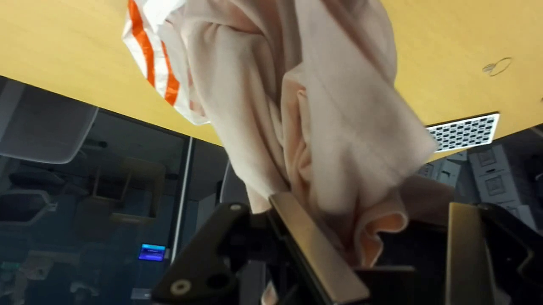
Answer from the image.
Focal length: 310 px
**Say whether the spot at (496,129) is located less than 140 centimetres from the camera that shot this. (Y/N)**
Y

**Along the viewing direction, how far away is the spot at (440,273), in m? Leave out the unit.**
0.085

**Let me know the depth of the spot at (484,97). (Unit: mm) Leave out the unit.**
771

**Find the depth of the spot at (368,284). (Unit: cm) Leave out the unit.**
8.1

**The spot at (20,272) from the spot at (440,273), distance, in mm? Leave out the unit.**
4438

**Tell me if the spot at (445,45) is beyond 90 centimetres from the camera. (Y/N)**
N

